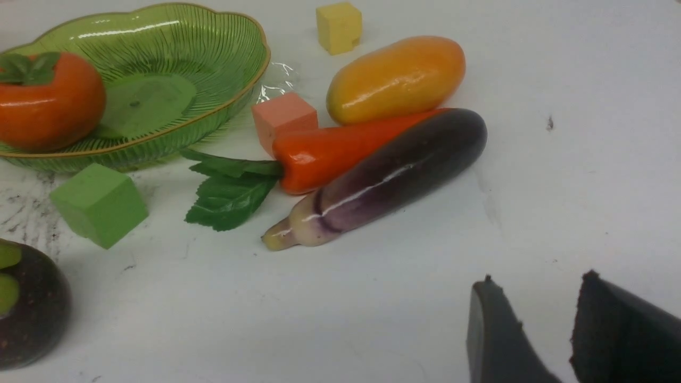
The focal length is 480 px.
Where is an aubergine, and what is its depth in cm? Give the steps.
Pixel: (438, 147)
Opposite edges: (271, 250), (483, 121)
Span in the image = sqrt((483 - 271)^2 + (250 - 121)^2) = 248 px
Real span ≈ 16.4 cm
Depth = focal length * real span / span in the image = 480 * 16.4 / 248 = 31.7 cm
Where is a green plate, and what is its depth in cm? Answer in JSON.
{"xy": [178, 53], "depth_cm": 48.3}
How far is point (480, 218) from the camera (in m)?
0.303
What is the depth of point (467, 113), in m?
0.329
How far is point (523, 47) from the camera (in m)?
0.467
